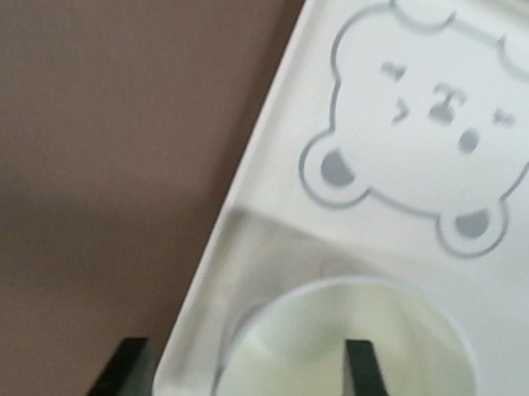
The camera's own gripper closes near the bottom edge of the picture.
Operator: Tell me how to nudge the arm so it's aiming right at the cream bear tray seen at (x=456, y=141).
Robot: Right by 8.0 cm; up by 6.2 cm.
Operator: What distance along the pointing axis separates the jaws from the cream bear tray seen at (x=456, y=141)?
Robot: ~9.0 cm.
